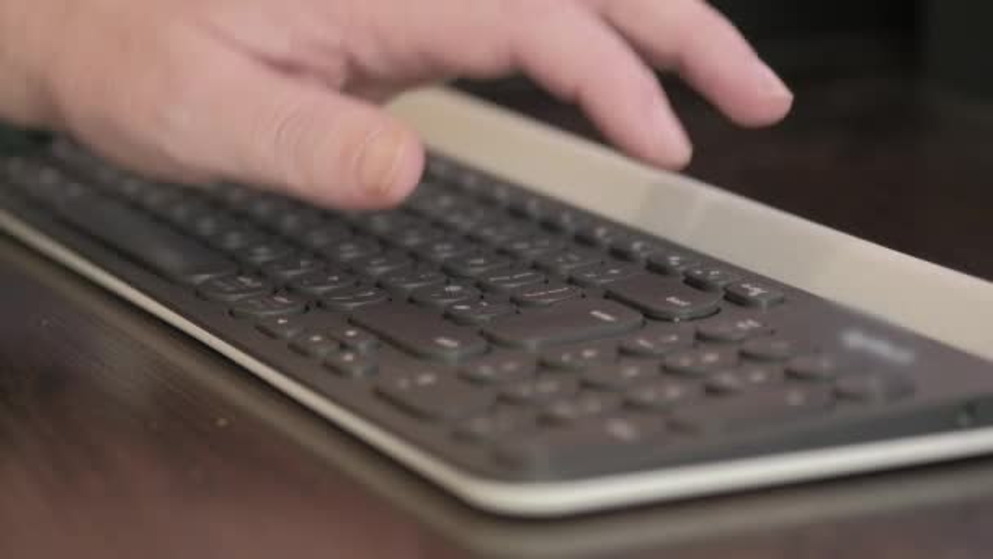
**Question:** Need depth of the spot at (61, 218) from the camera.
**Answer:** 90.1 cm

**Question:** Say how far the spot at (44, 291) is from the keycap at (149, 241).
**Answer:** 4.0 cm

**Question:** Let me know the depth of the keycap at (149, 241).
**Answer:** 84.6 cm

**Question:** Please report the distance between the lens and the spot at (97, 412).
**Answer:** 73.0 cm

